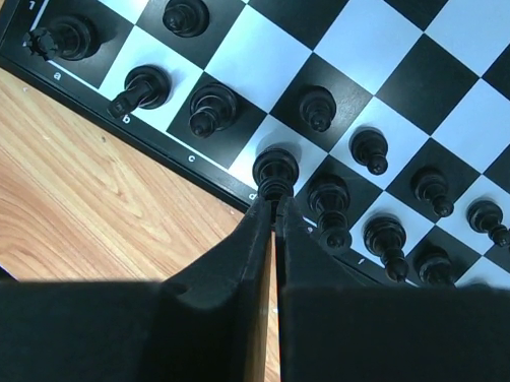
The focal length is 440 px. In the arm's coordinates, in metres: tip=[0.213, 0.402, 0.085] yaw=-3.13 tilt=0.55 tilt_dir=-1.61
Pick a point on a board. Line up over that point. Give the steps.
Board: at (508, 33)
Where the gripper would land: (276, 168)
Offset right in the image: about 0.093 m
Offset up in the image: about 0.056 m
Image right, in the arm's axes = (cos(yaw), sin(yaw)) = (cos(-3.13), sin(-3.13)) = (-1.000, -0.012)
Image up, in the arm's axes = (-sin(yaw), cos(yaw)) = (0.012, -1.000)
Move = offset right * image right + offset up * image up = 0.093 * (-1.000, -0.012) + 0.056 * (0.012, -1.000) = (-0.092, -0.057) m
Goal = tip + move = (0.213, 0.402) + (-0.092, -0.057) = (0.121, 0.345) m
Distance to move = sqrt((-0.092)^2 + (-0.057)^2) = 0.108 m
Lined up before moving (within 0.02 m)? 0.108 >= 0.02, so no
